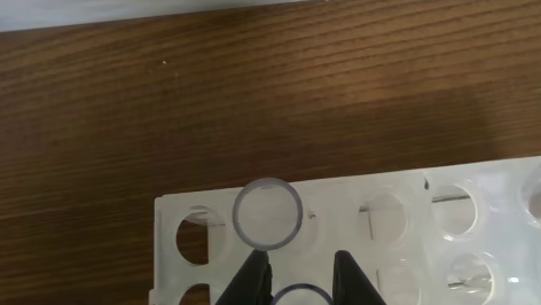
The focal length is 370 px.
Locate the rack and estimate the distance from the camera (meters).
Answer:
(400, 256), 0.125 meters

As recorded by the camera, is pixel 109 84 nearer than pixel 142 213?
No

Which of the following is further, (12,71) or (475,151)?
(12,71)

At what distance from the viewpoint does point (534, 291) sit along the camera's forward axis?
0.119 meters

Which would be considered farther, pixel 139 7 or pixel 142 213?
pixel 139 7

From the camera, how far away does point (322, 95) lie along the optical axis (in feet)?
0.773

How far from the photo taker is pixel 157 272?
5.06 inches

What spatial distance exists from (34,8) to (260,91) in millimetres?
154

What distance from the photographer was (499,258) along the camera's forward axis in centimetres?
12.3

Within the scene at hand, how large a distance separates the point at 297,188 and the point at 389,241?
36 millimetres

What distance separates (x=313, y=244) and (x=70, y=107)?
0.627 ft

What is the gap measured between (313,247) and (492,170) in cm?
7.0

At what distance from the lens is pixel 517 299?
0.119 m

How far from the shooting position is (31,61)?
0.828ft

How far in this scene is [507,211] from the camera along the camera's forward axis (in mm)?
125

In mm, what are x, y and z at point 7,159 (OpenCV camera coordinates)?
(-157, 4, 235)

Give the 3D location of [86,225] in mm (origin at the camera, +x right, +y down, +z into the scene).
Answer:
(-104, 41, 222)

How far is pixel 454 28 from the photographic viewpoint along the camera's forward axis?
0.801ft
